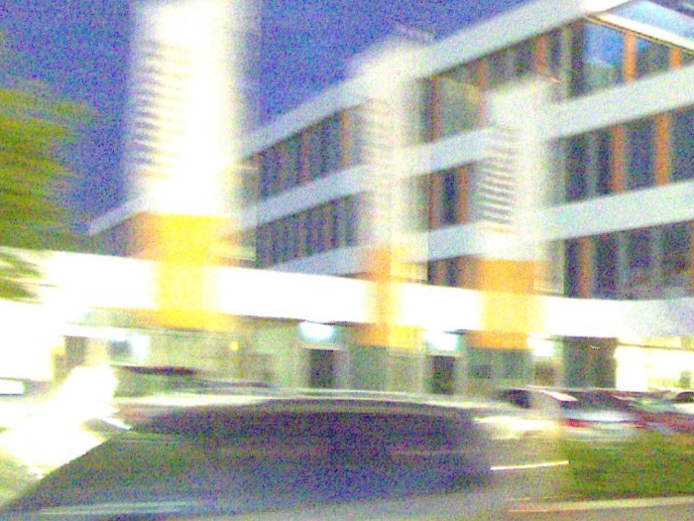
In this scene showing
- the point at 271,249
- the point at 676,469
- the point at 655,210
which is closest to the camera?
the point at 676,469

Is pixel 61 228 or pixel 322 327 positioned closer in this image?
pixel 61 228

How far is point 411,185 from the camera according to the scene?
13.6 metres

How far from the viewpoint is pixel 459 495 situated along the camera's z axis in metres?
5.31

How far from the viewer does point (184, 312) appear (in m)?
12.4

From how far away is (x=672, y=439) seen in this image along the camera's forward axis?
57.8 ft

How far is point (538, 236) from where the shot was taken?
49.0 feet

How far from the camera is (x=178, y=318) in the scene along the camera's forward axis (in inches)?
489

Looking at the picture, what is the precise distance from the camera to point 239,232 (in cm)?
1222

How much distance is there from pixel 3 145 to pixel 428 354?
18.0 m

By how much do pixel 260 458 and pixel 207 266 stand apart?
7.53 meters

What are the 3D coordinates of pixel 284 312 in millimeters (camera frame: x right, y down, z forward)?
(-1647, 1375, 27010)

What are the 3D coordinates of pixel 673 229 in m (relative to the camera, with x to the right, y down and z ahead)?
(10.46, -1.01, 30.68)

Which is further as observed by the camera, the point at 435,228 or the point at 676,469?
the point at 435,228

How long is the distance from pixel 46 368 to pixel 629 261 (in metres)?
18.5

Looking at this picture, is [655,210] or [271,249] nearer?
[655,210]

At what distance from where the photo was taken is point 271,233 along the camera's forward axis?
177 ft

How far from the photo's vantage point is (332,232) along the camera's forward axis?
157ft

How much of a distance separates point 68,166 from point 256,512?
9974 millimetres

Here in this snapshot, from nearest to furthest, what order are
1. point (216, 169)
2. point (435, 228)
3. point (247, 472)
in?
point (247, 472), point (216, 169), point (435, 228)

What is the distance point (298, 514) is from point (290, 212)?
154 ft

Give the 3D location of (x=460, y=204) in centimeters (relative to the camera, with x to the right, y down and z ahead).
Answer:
(459, -212, 3947)

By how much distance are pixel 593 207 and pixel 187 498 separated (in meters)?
28.9
